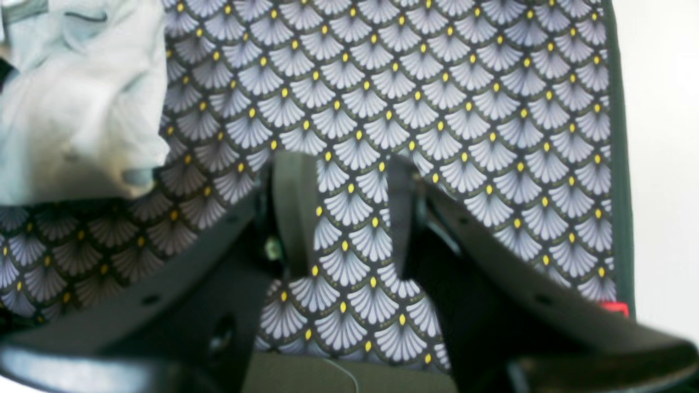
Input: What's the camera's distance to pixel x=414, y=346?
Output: about 18.9 cm
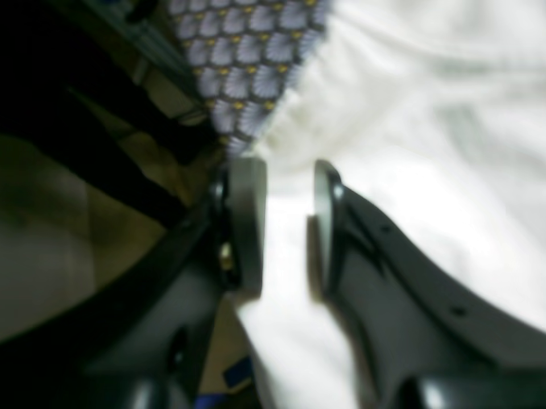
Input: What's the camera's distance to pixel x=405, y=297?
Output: about 6.2 cm
